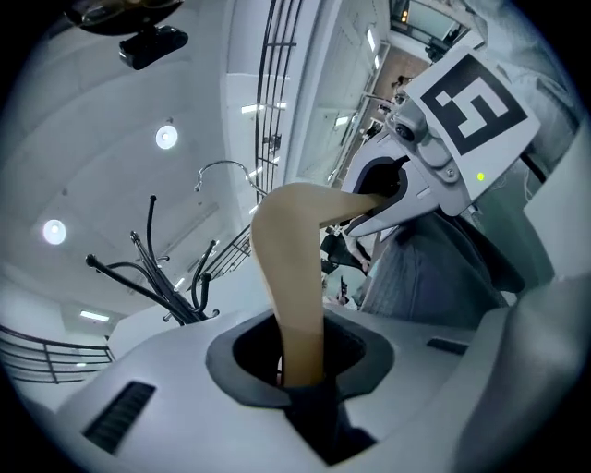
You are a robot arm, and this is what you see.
pixel (401, 201) to pixel (289, 324) straight line (centimeters): 13.3
more distant: pixel (176, 290) or pixel (404, 182): pixel (176, 290)
front-most of pixel (401, 201), pixel (314, 307): pixel (314, 307)
more distant: pixel (289, 324) or pixel (295, 229): pixel (295, 229)
camera-to-pixel (318, 360) distance (centimeters): 7.5
